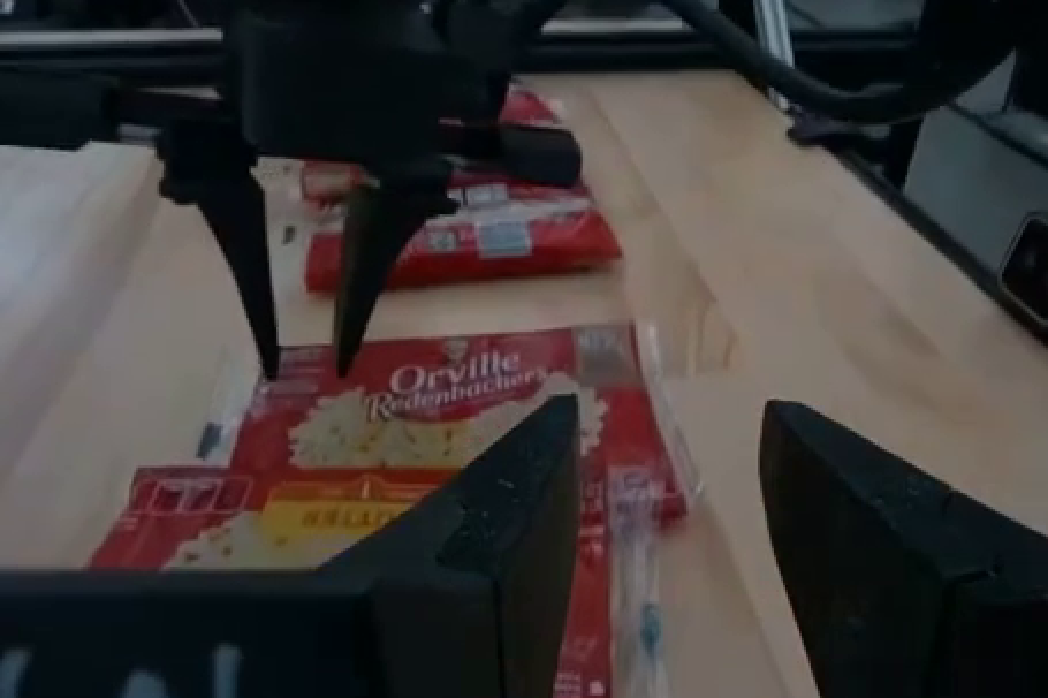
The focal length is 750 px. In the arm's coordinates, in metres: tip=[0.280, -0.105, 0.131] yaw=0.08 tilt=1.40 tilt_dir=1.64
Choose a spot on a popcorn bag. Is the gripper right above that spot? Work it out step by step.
Popcorn bag: pixel (436, 395)
Spot straight below the gripper: below the image
Error right in the image ≈ -0.076 m
Error up in the image ≈ 0.159 m
Image right, in the arm's axes = (cos(yaw), sin(yaw)) = (cos(0.08), sin(0.08)) = (0.997, 0.080)
Image up, in the arm's axes = (-sin(yaw), cos(yaw)) = (-0.080, 0.997)
Move = error right * image right + error up * image up = -0.076 * (0.997, 0.080) + 0.159 * (-0.080, 0.997) = (-0.088, 0.152) m
Goal = tip + move = (0.280, -0.105) + (-0.088, 0.152) = (0.192, 0.047) m
Distance to move = sqrt((-0.088)^2 + 0.152^2) = 0.176 m
Lined up (within 0.02 m)? 0.176 >= 0.02, so no
